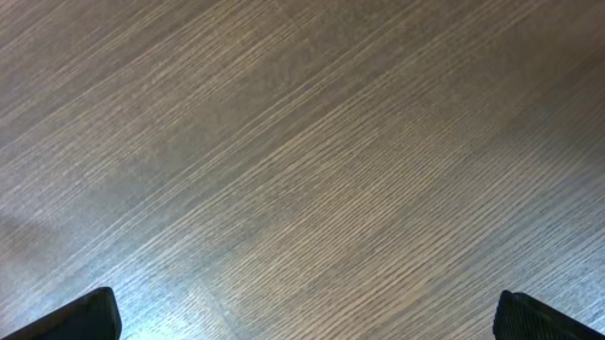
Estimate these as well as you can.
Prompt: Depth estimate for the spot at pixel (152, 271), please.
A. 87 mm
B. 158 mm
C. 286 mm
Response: C

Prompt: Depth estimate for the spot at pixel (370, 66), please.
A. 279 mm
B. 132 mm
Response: A

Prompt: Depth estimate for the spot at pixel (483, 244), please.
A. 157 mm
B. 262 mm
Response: B

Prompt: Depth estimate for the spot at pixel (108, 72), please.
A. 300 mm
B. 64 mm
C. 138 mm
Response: A

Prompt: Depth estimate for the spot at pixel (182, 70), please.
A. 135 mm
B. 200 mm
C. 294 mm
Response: C

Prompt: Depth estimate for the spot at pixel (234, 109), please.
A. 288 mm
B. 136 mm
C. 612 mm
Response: A

